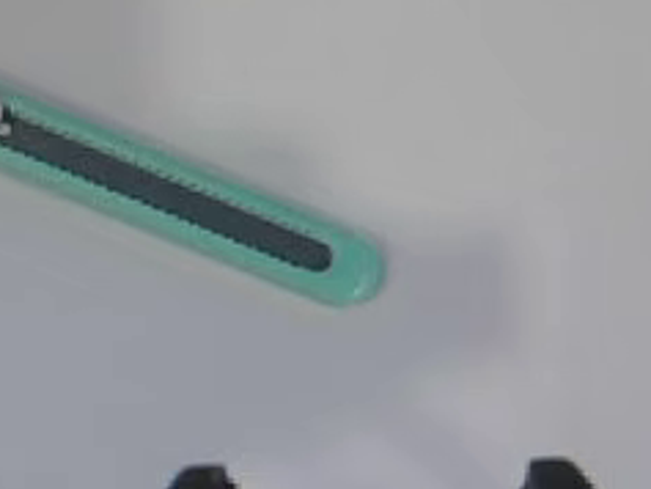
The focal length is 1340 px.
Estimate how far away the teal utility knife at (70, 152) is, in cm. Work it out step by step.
Actual span ≈ 1.6 cm
Edges: (54, 191), (84, 120)
Apparent span = sqrt((84 - 54)^2 + (191 - 120)^2) = 77 px
Depth = focal length * actual span / apparent span = 1340 * 1.6 / 77 = 27.8 cm
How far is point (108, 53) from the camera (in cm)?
28.1
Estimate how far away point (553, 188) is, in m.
0.29
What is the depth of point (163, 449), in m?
0.26
